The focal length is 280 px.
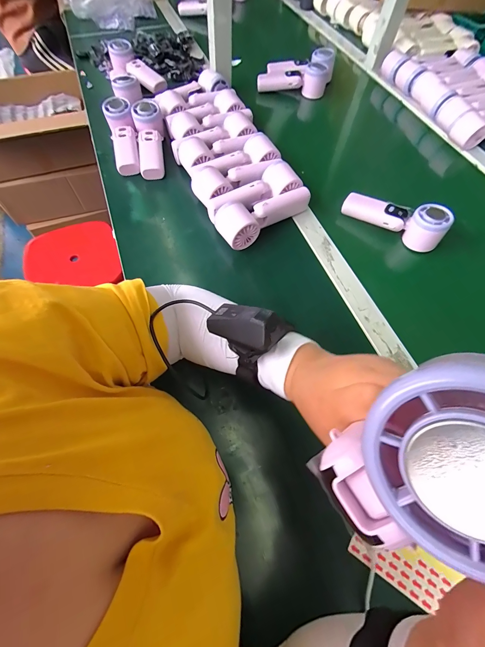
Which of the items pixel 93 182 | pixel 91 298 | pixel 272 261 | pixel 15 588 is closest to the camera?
pixel 15 588

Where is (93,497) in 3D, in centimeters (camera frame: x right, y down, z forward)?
(-9.1, 10.6, 17.1)

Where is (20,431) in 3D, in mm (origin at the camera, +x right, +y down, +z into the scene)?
(-127, 62, 160)

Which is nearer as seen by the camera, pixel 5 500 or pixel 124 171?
pixel 5 500

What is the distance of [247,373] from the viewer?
268 mm

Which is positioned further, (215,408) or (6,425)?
(215,408)

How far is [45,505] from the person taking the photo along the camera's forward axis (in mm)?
154

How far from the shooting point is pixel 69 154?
39.65 inches

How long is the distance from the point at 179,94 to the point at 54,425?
2.270ft

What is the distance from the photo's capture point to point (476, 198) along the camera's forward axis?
0.635 meters

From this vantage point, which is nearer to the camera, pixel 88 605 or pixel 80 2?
pixel 88 605

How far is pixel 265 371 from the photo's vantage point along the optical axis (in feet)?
0.829

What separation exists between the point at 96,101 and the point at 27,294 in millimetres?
735

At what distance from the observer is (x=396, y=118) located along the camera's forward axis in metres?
0.732

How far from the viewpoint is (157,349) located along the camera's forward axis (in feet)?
0.896

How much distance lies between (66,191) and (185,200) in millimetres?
954

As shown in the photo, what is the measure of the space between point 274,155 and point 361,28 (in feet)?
2.286

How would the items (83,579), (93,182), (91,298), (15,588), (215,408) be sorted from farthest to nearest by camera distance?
(93,182)
(215,408)
(91,298)
(83,579)
(15,588)

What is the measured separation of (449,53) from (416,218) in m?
0.672

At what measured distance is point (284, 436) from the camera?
1.909 ft

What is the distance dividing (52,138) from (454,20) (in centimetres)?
127.2

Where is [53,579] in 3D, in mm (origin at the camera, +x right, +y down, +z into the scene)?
(-99, 133, 146)

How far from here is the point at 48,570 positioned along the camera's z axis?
14.6cm
